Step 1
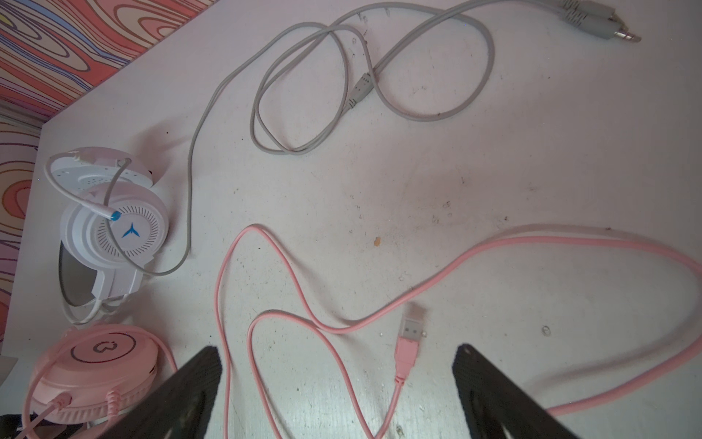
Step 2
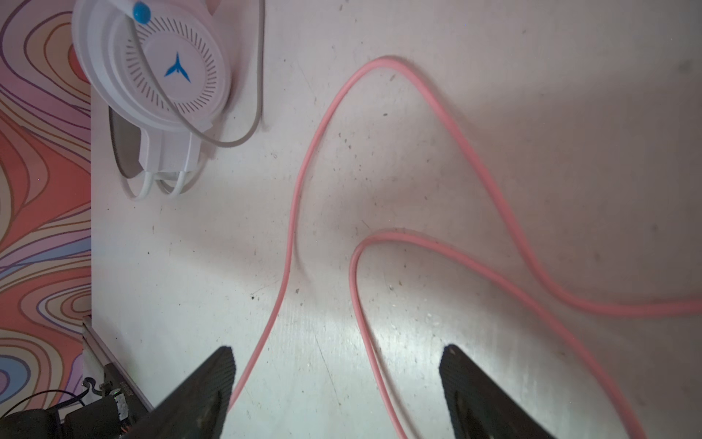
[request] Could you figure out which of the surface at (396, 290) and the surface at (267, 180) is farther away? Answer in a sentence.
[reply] Between the surface at (396, 290) and the surface at (267, 180), the more distant from the lens is the surface at (267, 180).
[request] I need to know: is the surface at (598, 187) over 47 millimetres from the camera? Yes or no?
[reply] Yes.
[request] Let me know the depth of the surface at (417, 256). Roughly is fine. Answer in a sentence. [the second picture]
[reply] The surface at (417, 256) has a depth from the camera of 134 millimetres.
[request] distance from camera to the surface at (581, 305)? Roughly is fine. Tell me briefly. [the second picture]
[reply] The surface at (581, 305) sits 97 millimetres from the camera.
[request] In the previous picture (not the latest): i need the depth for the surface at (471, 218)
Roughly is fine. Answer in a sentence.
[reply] The surface at (471, 218) appears at a camera distance of 190 millimetres.
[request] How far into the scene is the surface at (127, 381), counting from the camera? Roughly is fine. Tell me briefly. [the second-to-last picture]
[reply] The surface at (127, 381) sits 254 millimetres from the camera.
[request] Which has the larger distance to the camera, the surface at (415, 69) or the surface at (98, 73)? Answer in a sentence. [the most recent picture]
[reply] Between the surface at (415, 69) and the surface at (98, 73), the greater distance from the camera belongs to the surface at (98, 73).
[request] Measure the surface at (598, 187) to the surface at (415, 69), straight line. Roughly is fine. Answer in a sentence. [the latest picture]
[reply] The surface at (598, 187) and the surface at (415, 69) are 95 millimetres apart.
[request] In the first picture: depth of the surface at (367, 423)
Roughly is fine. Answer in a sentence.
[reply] In camera coordinates, the surface at (367, 423) has a depth of 197 millimetres.
